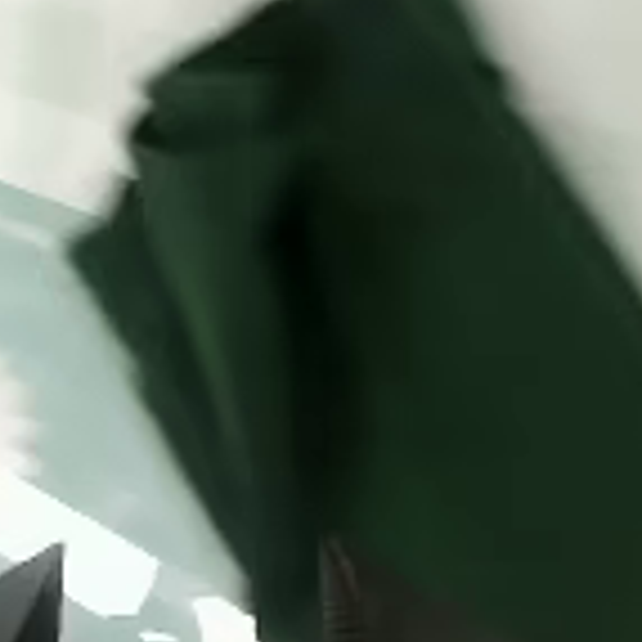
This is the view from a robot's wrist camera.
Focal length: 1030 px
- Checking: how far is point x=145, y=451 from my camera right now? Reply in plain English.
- Looking through the camera, point x=145, y=451 is about 44.0 centimeters away.
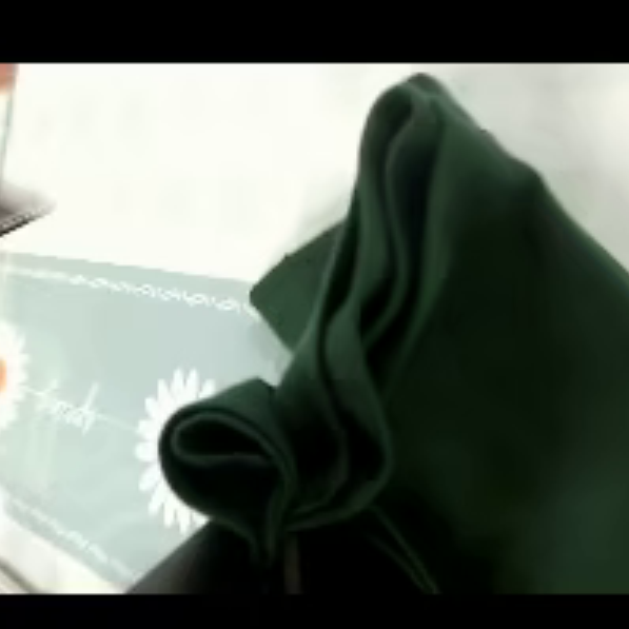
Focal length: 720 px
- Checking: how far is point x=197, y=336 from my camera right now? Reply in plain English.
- Looking through the camera, point x=197, y=336 is about 56.5 centimeters away.
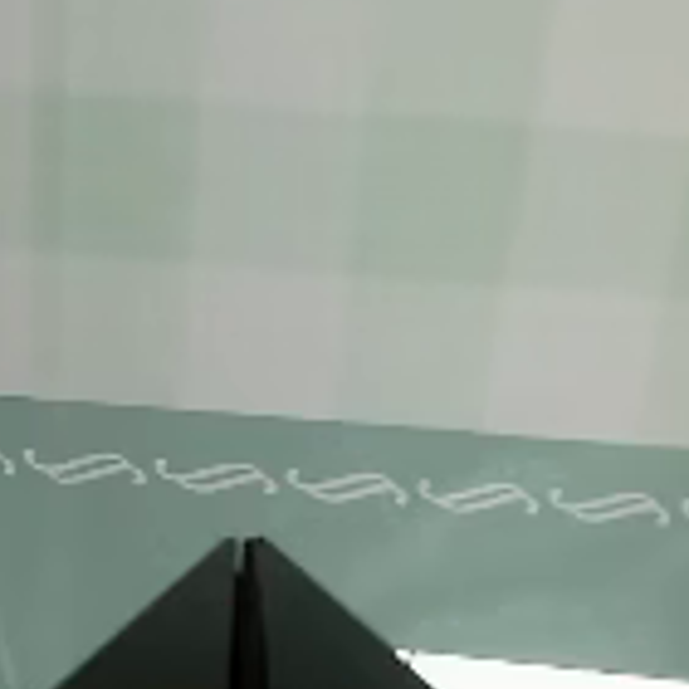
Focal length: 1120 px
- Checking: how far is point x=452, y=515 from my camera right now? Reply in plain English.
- Looking through the camera, point x=452, y=515 is about 32.7 centimeters away.
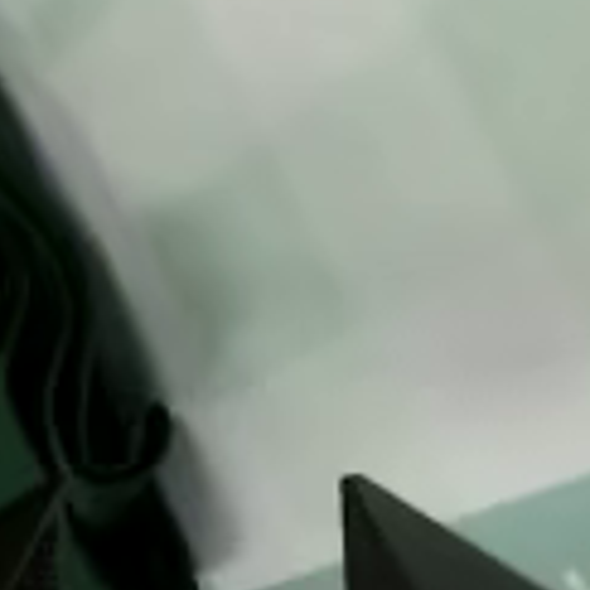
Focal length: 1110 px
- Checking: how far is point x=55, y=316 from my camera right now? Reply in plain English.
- Looking through the camera, point x=55, y=316 is about 25.8 centimeters away.
